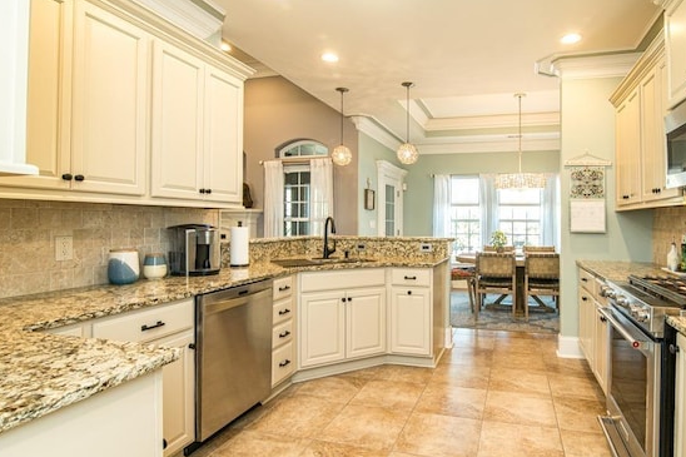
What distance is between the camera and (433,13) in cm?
318

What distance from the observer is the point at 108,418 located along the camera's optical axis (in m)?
1.08

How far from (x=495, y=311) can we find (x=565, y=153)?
9.28ft

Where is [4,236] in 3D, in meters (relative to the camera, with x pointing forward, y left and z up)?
(2.06, 1.51, -0.04)

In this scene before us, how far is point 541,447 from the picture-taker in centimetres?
236

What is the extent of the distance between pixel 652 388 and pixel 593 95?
123 inches

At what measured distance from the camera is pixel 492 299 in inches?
287

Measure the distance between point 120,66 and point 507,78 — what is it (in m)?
3.57

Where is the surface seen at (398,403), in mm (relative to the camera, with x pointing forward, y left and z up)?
(2996, -387, -1208)

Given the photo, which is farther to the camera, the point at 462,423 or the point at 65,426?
the point at 462,423

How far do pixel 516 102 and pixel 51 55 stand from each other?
19.6ft

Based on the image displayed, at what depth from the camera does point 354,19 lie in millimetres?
3318

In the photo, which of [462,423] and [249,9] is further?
[249,9]

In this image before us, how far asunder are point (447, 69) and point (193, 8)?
231cm

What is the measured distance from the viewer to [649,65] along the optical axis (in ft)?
9.48

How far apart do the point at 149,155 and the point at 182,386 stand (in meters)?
1.22

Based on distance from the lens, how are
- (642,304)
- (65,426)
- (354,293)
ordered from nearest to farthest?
(65,426) < (642,304) < (354,293)

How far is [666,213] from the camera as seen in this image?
3.45 m

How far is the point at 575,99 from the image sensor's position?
399 cm

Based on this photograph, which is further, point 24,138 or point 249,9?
point 249,9

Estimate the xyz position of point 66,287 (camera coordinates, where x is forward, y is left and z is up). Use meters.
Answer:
(2.31, 1.40, -0.30)

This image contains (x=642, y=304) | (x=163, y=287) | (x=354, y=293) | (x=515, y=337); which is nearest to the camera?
(x=642, y=304)

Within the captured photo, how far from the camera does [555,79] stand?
447 cm
